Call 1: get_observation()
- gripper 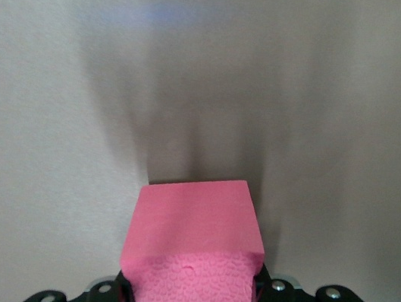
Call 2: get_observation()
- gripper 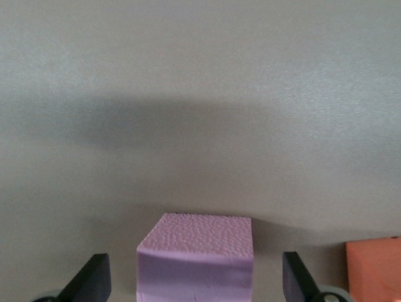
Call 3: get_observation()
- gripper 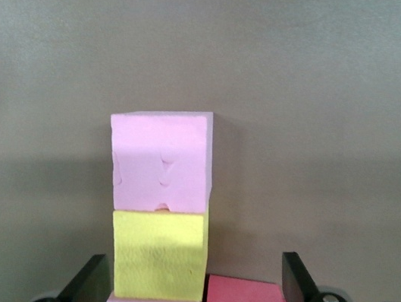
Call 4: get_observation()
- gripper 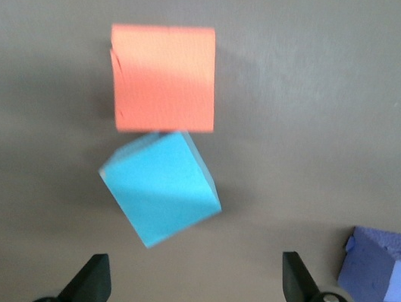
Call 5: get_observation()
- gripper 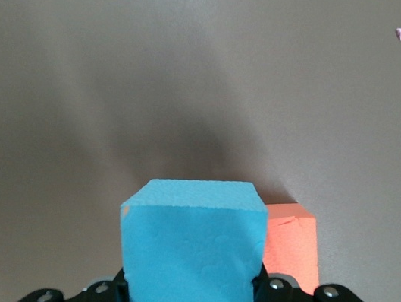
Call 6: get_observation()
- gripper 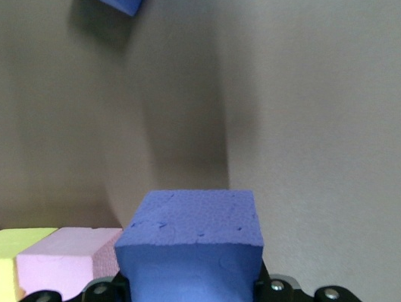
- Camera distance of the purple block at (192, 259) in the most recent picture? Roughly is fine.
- 5 inches
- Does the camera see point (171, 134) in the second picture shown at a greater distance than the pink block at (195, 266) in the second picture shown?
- Yep
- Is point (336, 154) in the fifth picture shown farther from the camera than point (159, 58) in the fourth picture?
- Yep
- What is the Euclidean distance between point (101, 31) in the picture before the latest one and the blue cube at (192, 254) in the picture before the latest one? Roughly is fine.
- 10 inches
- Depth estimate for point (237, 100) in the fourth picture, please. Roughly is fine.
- 9 inches
